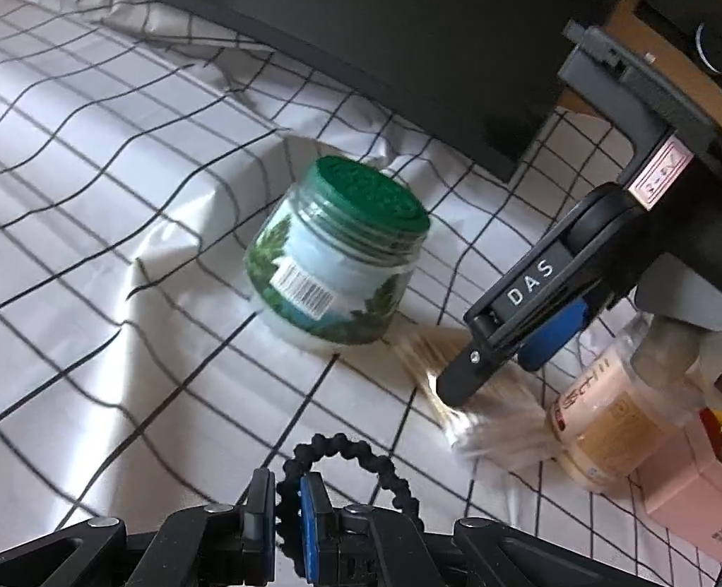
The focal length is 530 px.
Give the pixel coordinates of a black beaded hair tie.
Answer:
(352, 455)

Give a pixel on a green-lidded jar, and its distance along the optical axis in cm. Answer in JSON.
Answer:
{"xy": [342, 251], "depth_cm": 23.3}

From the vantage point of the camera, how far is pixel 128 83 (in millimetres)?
329

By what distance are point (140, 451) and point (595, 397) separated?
25.3 cm

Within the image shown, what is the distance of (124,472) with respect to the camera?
0.516 feet

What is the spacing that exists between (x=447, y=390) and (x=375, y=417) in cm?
3.7

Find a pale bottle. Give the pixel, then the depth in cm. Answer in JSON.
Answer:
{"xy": [606, 421], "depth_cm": 28.7}

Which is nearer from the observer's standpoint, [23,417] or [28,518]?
[28,518]

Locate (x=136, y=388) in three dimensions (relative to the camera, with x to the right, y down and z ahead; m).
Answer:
(-0.086, 0.036, 0.187)

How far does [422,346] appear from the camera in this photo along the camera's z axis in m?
0.291

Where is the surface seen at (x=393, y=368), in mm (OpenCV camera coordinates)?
(18, 40, 285)

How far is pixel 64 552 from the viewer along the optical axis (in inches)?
2.76

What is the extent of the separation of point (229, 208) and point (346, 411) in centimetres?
13.5

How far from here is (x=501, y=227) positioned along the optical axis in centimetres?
46.6

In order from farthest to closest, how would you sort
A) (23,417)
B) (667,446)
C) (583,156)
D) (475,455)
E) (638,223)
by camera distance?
1. (583,156)
2. (667,446)
3. (475,455)
4. (638,223)
5. (23,417)

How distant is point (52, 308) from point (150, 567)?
0.567ft

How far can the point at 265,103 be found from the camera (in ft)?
1.554

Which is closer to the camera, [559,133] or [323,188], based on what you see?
[323,188]

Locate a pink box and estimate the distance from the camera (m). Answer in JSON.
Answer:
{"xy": [718, 513], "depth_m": 0.322}

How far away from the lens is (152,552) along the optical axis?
74 mm

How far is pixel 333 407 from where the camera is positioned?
0.792ft
